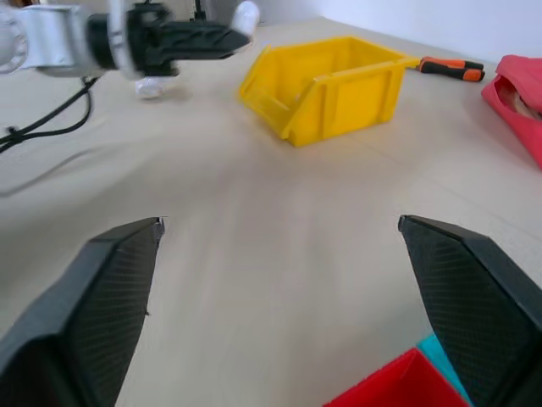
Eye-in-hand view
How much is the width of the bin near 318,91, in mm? 192 mm.
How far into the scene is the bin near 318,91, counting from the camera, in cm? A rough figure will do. 35 cm.
